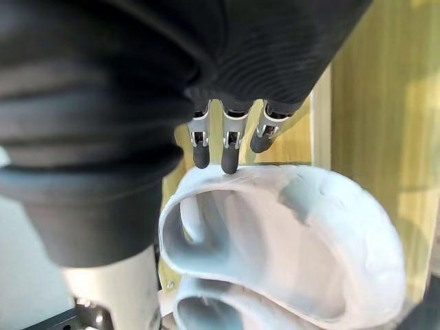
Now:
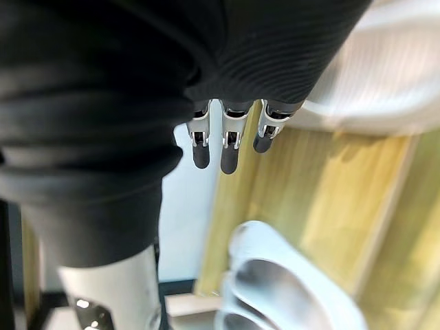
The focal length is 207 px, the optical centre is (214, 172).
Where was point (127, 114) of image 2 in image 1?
on the gripper
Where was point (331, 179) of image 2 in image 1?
hidden
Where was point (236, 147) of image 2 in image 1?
on the gripper
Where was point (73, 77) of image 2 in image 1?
on the gripper
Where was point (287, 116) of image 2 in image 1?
on the gripper
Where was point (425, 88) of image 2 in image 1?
out of view
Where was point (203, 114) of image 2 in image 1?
on the gripper
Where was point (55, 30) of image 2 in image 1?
on the gripper
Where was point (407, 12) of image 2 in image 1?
out of view
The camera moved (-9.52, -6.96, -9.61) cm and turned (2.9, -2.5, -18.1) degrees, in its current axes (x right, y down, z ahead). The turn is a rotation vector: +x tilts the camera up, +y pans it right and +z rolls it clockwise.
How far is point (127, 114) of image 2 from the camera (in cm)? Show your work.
Match in image 1: it moves with the camera, so can't triangulate
Estimated depth ≈ 4.3 cm
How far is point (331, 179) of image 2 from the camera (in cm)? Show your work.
Match in image 1: hidden, so can't triangulate
Estimated depth ≈ 24.2 cm
